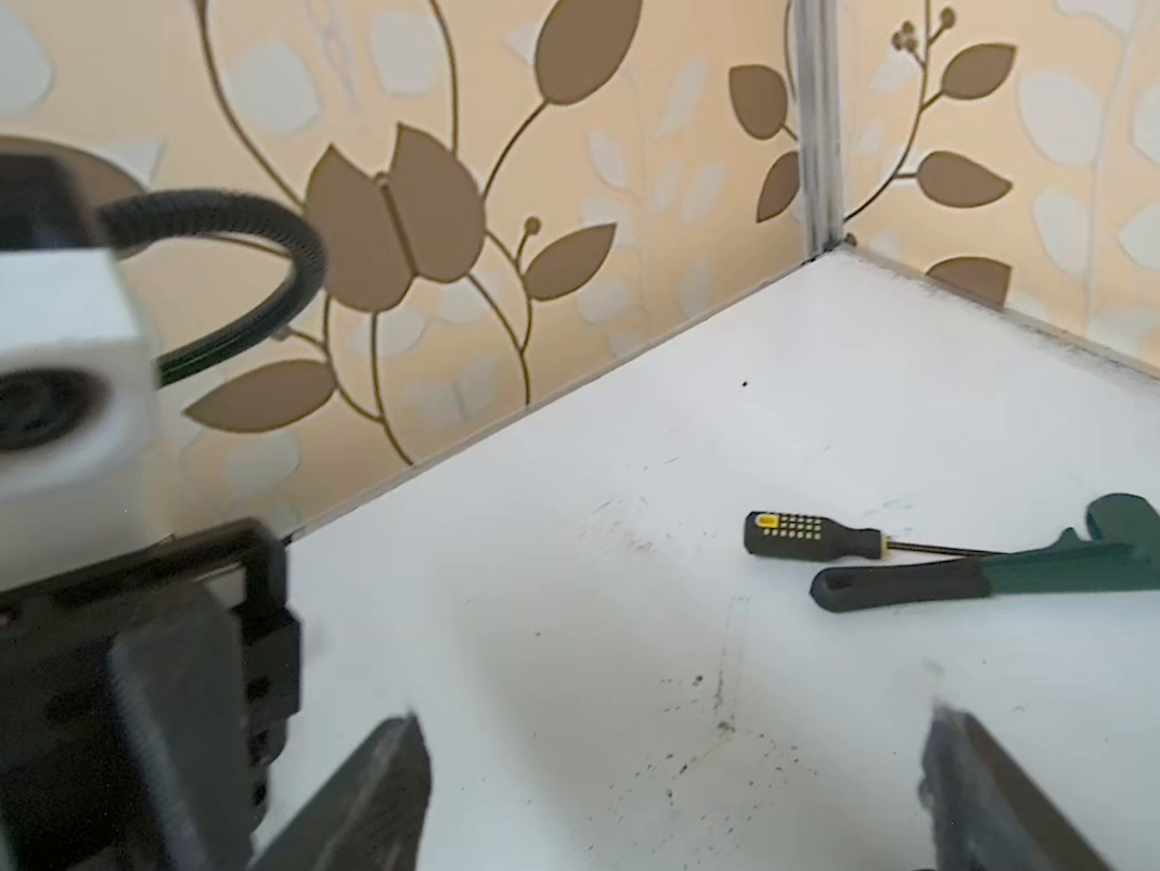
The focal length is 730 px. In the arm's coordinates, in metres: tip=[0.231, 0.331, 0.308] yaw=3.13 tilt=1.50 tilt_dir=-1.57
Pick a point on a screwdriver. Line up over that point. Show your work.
Screwdriver: pixel (801, 537)
Spot straight below the gripper: below the picture
Gap right in the picture ≈ 0.052 m
Gap up in the picture ≈ 0.295 m
Picture right, in the arm's axes = (cos(yaw), sin(yaw)) = (cos(3.13), sin(3.13)) = (-1.000, 0.012)
Picture up, in the arm's axes = (-sin(yaw), cos(yaw)) = (-0.012, -1.000)
Move = gap right × picture right + gap up × picture up = 0.052 × (-1.000, 0.012) + 0.295 × (-0.012, -1.000) = (-0.056, -0.294) m
Target = tip + move = (0.231, 0.331) + (-0.056, -0.294) = (0.175, 0.037) m
Length of the move = √((-0.056)² + (-0.294)²) = 0.299 m
Lined up already (within 0.02 m)? 0.299 ≥ 0.02, so no
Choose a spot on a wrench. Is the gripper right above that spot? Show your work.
Wrench: pixel (1015, 573)
Spot straight below the gripper: below the picture
Gap right in the picture ≈ 0.175 m
Gap up in the picture ≈ 0.257 m
Picture right, in the arm's axes = (cos(yaw), sin(yaw)) = (cos(3.13), sin(3.13)) = (-1.000, 0.012)
Picture up, in the arm's axes = (-sin(yaw), cos(yaw)) = (-0.012, -1.000)
Move = gap right × picture right + gap up × picture up = 0.175 × (-1.000, 0.012) + 0.257 × (-0.012, -1.000) = (-0.178, -0.255) m
Target = tip + move = (0.231, 0.331) + (-0.178, -0.255) = (0.053, 0.076) m
Length of the move = √((-0.178)² + (-0.255)²) = 0.311 m
Lined up (within 0.02 m)? 0.311 ≥ 0.02, so no
